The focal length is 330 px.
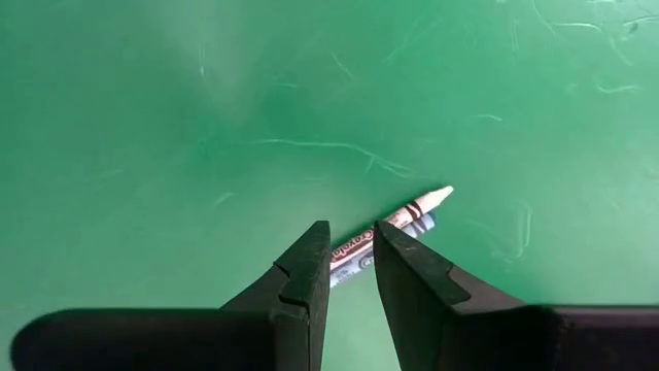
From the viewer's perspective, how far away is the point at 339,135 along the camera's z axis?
16.5cm

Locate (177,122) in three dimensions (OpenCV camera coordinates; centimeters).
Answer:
(-6.8, -2.8, 15.2)

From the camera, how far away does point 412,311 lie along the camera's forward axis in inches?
2.98

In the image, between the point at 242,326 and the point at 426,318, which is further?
the point at 426,318

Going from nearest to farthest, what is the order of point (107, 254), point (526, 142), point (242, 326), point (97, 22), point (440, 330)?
point (242, 326) < point (440, 330) < point (97, 22) < point (107, 254) < point (526, 142)

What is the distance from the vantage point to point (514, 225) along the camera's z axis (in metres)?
0.193

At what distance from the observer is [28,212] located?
15.1cm

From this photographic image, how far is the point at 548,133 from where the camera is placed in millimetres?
183

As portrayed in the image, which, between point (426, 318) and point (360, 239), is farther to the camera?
point (360, 239)

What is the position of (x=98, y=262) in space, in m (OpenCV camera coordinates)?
(-0.112, 0.038, 0.161)

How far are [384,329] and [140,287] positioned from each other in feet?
0.444

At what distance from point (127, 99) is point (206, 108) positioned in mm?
34

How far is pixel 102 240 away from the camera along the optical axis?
15.9 cm

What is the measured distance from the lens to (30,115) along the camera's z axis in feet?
0.467

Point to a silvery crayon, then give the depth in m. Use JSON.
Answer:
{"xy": [420, 226], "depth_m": 0.178}

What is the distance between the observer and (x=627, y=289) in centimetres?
21.8

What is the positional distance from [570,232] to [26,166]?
28.8cm

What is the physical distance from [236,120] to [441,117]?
4.01 inches
